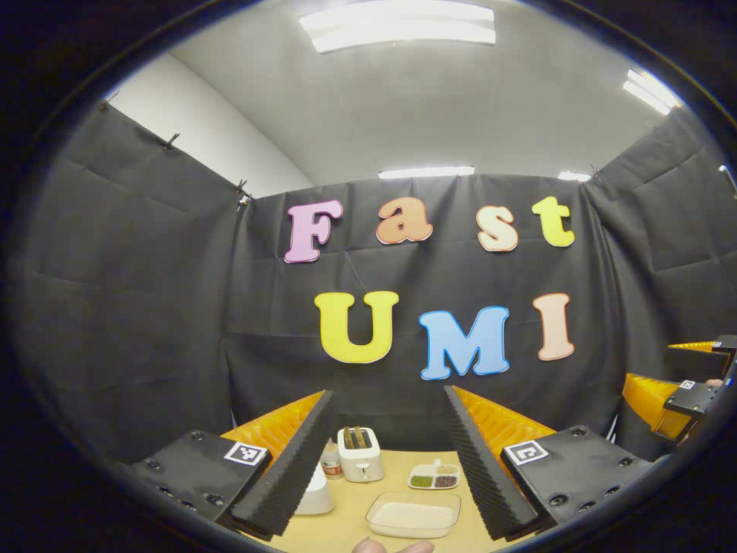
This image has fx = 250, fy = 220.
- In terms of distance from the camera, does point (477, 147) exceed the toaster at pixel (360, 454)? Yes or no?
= yes
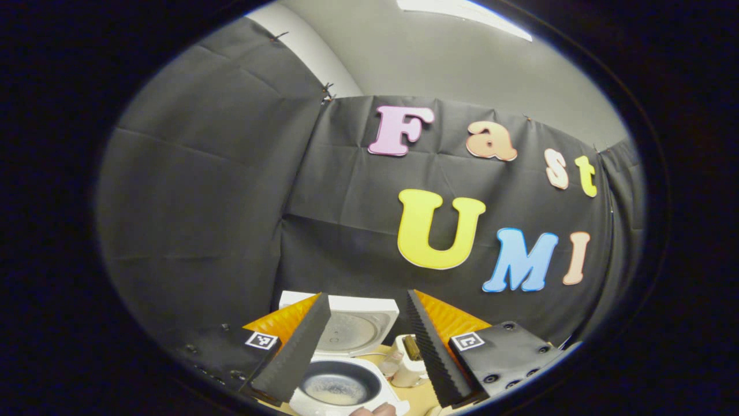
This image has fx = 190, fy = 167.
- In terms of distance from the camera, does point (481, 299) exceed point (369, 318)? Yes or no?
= yes
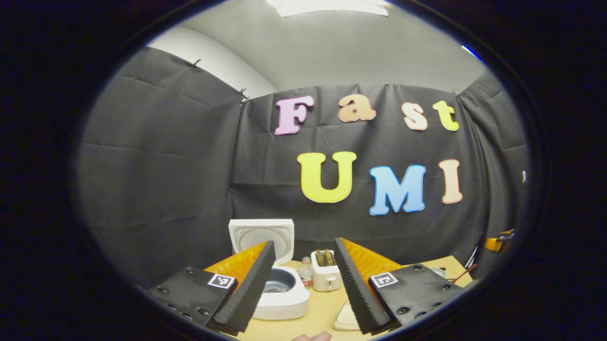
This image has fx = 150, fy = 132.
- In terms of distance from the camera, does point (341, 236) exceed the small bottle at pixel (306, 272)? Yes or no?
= yes
